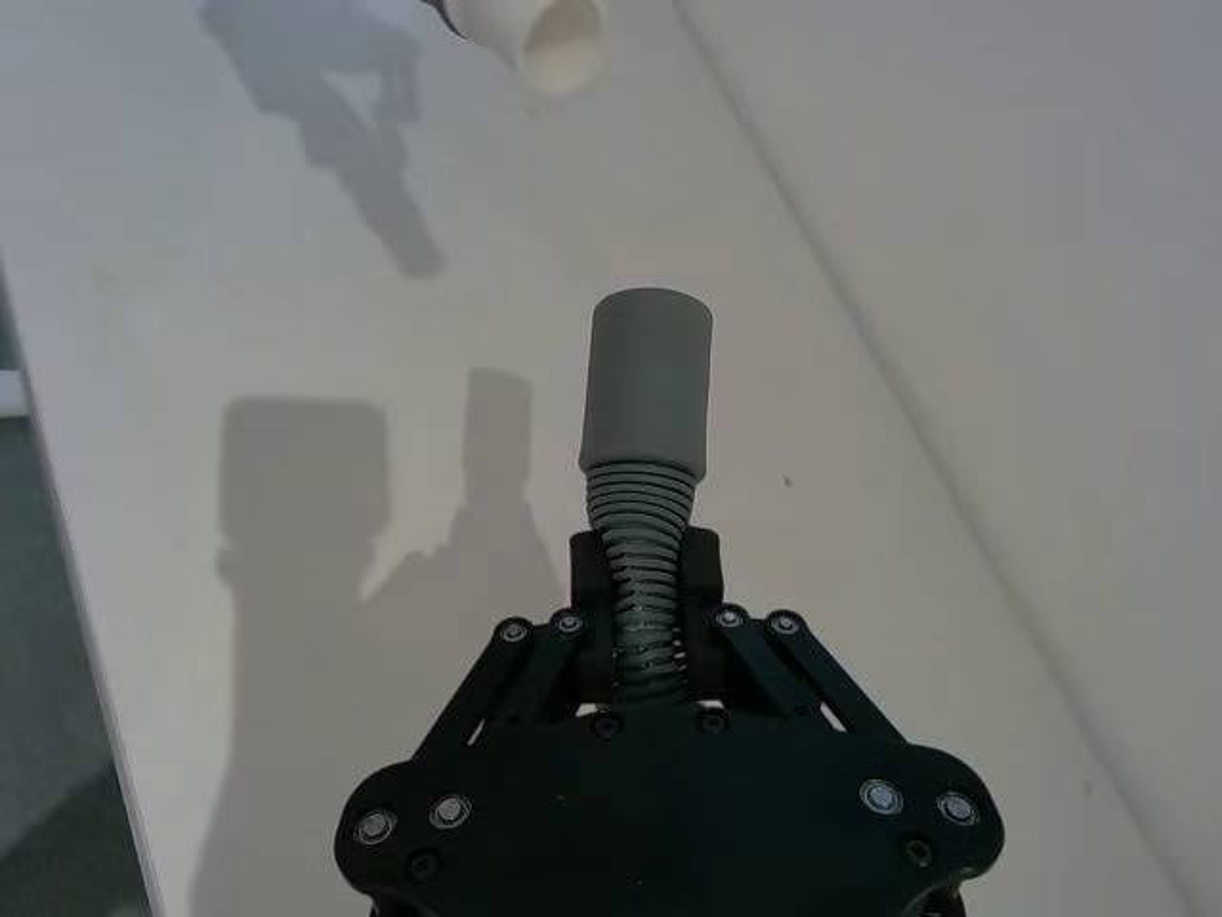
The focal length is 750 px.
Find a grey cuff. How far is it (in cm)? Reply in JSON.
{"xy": [648, 383], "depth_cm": 17.0}
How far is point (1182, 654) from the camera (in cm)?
44.3
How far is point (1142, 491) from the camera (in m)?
0.446
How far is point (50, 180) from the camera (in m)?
0.287
